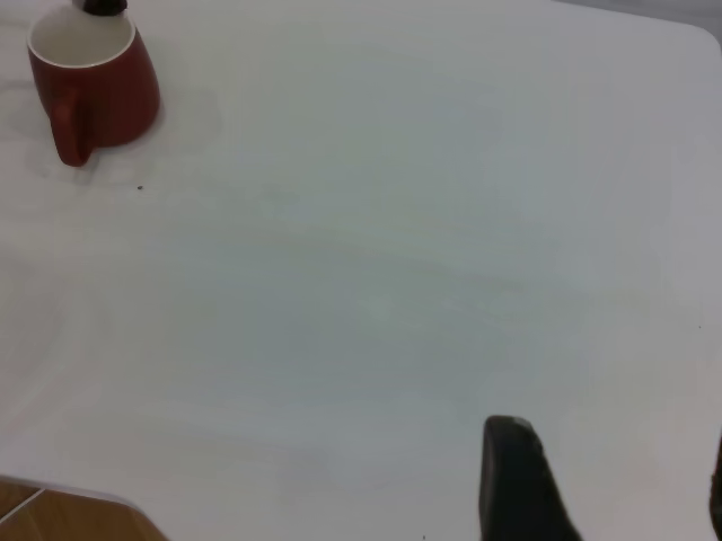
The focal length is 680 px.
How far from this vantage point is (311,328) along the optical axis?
1.631ft

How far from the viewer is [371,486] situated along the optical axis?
440mm

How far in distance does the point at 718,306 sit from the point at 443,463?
0.813 ft

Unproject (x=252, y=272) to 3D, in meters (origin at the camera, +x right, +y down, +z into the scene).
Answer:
(-0.078, -0.003, 0.520)

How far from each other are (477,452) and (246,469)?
15.1 centimetres

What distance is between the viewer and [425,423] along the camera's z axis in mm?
463

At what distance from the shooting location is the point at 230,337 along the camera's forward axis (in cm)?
49.1

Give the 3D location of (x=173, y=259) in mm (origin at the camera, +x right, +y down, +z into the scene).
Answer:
(-138, -13, 523)

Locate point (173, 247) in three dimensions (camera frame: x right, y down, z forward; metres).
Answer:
(-0.140, -0.022, 0.529)

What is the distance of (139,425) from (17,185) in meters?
0.236

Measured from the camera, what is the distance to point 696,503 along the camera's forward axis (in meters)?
0.442

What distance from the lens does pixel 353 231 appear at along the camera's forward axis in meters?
0.544

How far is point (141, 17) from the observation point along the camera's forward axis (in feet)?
2.174

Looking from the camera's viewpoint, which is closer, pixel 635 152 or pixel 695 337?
pixel 695 337

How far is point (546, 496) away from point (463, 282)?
42.9 centimetres

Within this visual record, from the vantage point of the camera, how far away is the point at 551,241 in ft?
1.791

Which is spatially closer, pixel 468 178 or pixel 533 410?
pixel 533 410

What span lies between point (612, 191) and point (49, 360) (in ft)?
1.491

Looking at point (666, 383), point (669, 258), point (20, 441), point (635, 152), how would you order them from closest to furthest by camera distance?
point (20, 441), point (666, 383), point (669, 258), point (635, 152)

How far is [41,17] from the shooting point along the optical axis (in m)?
0.529

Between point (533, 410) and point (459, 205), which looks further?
point (459, 205)

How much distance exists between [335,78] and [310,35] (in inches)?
2.44

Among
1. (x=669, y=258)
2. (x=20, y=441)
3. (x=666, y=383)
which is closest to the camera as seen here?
(x=20, y=441)
